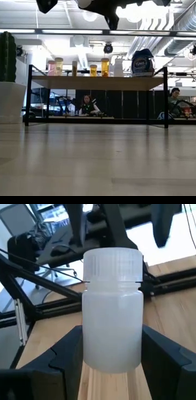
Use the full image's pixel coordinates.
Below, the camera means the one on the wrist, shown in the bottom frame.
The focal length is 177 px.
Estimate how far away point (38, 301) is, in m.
0.68
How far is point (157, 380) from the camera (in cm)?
7.6
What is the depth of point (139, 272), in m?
0.09
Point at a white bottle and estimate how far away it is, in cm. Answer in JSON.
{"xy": [112, 310], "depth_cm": 8.6}
